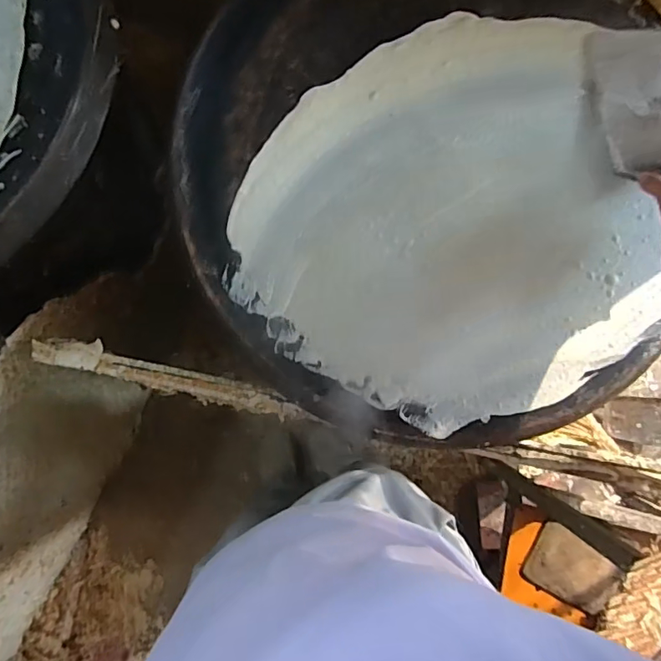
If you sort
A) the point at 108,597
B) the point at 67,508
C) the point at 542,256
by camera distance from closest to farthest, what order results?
1. the point at 542,256
2. the point at 67,508
3. the point at 108,597

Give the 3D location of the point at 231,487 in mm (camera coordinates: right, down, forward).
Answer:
(-244, 388, 1260)

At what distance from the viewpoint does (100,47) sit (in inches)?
22.62

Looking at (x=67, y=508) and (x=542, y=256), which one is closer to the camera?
(x=542, y=256)

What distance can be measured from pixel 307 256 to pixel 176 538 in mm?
973

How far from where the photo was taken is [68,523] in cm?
106.4

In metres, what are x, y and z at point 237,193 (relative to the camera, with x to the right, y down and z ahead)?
(-0.102, -0.152, 0.548)

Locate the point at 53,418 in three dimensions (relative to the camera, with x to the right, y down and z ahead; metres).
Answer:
(-0.454, 0.143, 0.829)

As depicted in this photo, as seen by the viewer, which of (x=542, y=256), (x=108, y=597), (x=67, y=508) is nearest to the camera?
(x=542, y=256)

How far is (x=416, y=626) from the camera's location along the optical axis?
0.782 ft

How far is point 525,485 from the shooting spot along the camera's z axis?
1.055 m

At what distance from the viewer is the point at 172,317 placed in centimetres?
126.2

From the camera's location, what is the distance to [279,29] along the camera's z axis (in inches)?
22.37

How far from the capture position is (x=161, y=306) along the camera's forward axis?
4.063 ft

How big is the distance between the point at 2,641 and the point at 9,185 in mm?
939

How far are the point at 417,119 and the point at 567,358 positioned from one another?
31.3 cm

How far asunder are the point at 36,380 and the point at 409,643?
2.279ft

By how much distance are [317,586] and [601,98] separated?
57.7 cm

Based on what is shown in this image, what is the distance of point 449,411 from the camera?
0.541m

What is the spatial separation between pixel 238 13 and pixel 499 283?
1.408 ft

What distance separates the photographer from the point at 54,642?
1135 mm

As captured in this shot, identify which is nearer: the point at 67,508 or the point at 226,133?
the point at 226,133

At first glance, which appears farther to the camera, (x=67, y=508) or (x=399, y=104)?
(x=67, y=508)
